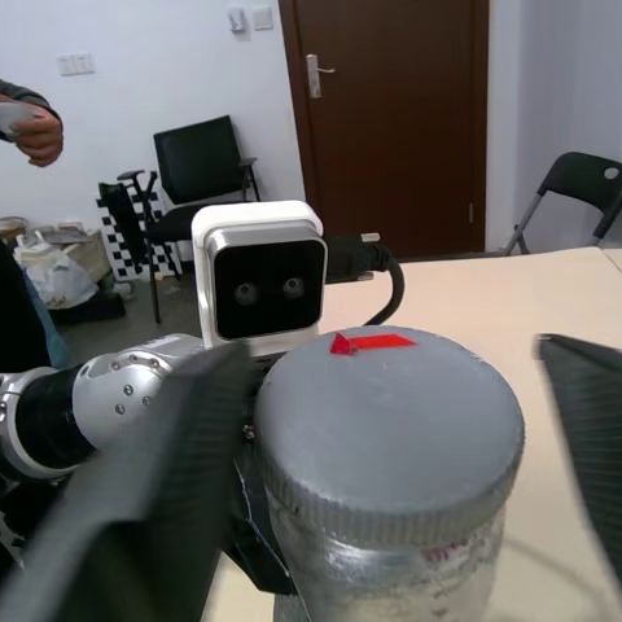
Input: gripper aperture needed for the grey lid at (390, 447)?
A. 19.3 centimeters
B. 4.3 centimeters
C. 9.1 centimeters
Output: B
